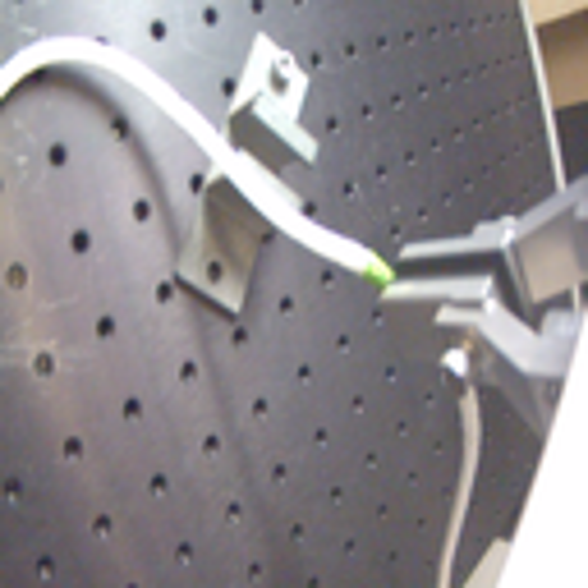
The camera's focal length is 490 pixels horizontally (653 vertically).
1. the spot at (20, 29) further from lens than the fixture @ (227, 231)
no
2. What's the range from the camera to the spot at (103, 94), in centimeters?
16.3 centimeters
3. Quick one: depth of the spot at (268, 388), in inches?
8.1 inches
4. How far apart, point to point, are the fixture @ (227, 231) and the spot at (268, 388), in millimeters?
53 millimeters
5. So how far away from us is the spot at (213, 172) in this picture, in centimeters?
18.2 centimeters
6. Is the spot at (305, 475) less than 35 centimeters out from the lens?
yes
